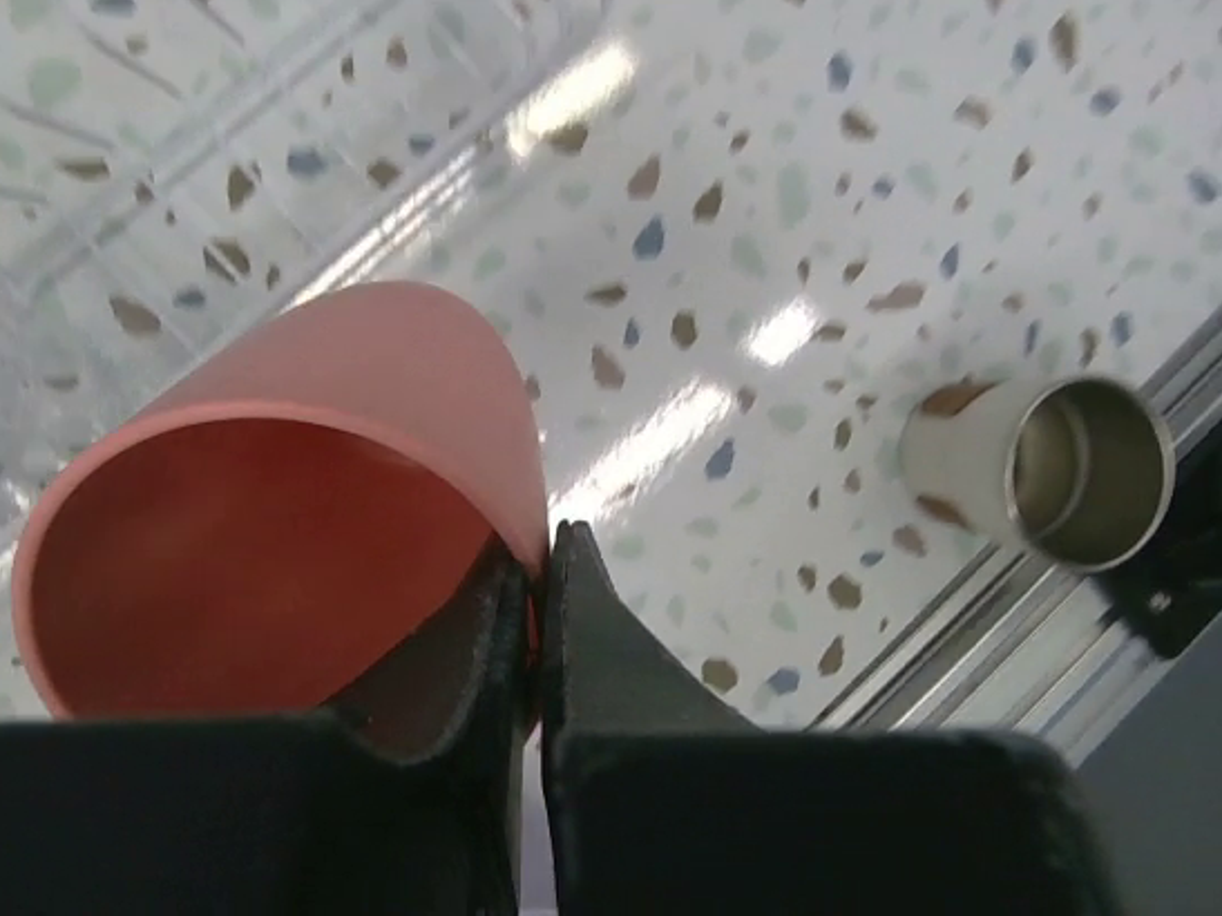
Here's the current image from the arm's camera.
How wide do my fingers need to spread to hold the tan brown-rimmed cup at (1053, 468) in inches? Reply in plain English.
From the image, the width of the tan brown-rimmed cup at (1053, 468) is estimated at 2.9 inches.
